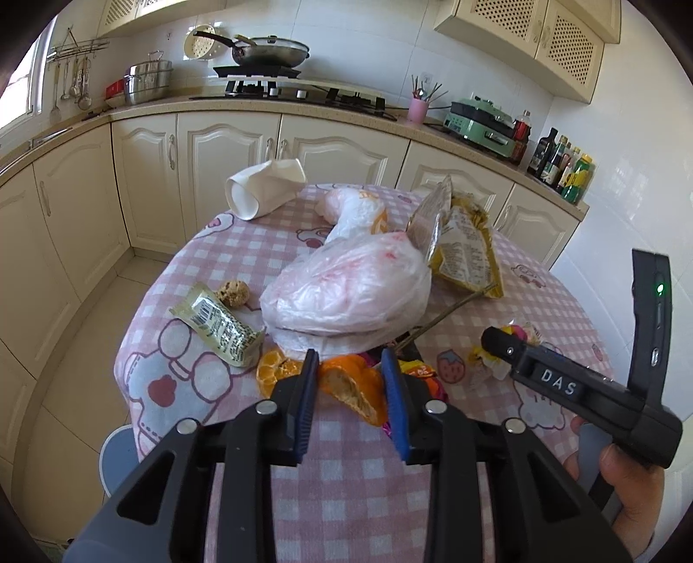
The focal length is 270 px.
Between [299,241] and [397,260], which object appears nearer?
[397,260]

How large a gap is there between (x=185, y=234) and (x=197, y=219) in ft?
0.397

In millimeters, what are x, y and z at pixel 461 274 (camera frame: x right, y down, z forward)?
(99, -13, 220)

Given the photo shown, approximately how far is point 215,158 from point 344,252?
2.956 feet

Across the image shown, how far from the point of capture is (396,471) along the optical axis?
129 mm

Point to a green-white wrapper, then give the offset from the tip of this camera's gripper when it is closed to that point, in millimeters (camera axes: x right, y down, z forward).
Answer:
[218, 329], offset (-91, -6, 40)

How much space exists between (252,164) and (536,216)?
1.081 metres

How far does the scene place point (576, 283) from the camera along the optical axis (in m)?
0.826

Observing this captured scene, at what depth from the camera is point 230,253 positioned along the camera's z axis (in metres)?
0.236

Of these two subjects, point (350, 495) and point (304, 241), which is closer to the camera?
point (350, 495)

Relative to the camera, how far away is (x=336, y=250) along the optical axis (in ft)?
0.524

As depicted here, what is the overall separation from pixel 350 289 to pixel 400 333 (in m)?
0.042

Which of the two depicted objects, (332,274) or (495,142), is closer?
(332,274)

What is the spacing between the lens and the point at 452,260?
0.706 feet

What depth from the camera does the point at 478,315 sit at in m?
0.251

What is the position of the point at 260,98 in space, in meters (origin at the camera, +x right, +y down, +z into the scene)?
(-0.297, -0.640, 0.688)

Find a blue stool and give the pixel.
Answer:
(117, 458)

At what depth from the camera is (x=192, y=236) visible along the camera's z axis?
1016 millimetres

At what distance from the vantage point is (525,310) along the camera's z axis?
10.94 inches

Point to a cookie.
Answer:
(232,293)

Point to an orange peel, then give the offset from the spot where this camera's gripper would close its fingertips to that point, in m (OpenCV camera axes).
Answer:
(355,389), offset (0.003, 0.012, -0.012)

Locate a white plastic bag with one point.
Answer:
(347, 290)

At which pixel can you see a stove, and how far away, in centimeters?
[281,91], 76.3 centimeters
